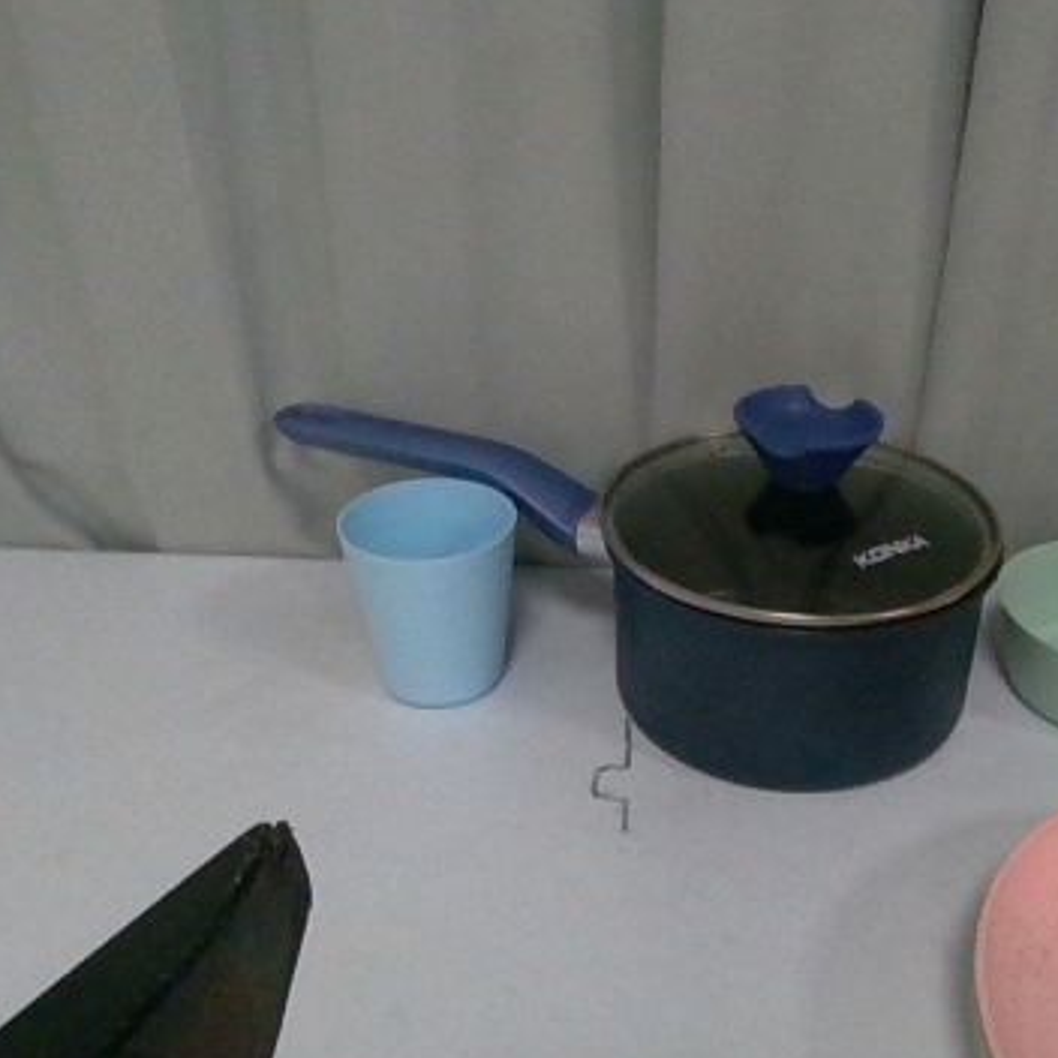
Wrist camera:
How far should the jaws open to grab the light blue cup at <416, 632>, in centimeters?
6.4 centimeters
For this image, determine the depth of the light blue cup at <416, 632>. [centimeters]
51.0 centimeters
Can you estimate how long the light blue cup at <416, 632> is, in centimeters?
10.2 centimeters
